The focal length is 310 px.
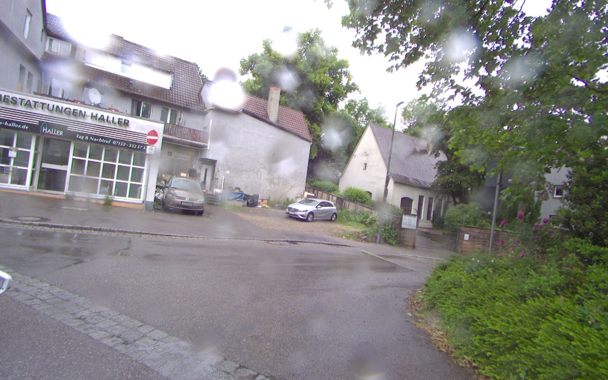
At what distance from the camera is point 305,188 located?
94.5ft

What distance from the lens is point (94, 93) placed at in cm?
2023

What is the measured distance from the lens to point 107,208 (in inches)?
472

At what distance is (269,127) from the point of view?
2685 cm

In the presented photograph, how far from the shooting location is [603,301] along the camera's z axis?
3.08 meters

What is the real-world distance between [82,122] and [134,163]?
2387 millimetres

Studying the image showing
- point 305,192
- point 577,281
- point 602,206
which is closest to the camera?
point 577,281

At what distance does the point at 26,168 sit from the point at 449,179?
93.7ft

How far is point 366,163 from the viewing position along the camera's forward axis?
3418 cm

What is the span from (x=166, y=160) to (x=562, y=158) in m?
24.2

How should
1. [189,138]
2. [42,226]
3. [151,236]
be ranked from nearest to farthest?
[42,226] < [151,236] < [189,138]

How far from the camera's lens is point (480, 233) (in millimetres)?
20892

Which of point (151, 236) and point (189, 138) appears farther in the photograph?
point (189, 138)

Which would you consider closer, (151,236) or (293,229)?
(151,236)

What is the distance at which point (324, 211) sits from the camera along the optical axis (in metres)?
21.2

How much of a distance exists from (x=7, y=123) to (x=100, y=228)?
749 centimetres

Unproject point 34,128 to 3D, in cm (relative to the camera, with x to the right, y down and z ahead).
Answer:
(-1017, -252, 1173)

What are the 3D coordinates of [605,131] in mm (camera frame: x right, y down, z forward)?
(3942, -844, 4104)

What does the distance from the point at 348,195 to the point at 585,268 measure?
71.3 feet

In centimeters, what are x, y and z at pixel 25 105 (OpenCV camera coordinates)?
(-1081, -346, 1207)

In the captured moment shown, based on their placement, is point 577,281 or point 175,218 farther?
point 175,218

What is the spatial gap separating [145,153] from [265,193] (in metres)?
13.9

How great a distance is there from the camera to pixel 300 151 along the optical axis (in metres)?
28.4
